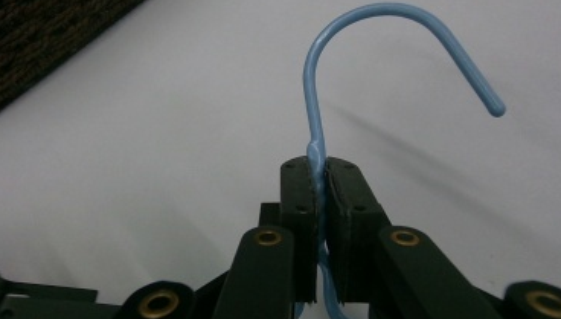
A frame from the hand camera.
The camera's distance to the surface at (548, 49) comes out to 15.3 centimeters.
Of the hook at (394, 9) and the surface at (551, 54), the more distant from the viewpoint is the surface at (551, 54).
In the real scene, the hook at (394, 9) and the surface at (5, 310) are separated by 13.9 centimeters, point to point.
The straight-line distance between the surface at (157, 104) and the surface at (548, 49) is 20.5 centimeters.
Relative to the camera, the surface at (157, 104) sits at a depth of 19.8 centimeters.
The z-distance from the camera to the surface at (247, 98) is 18.3 centimeters.
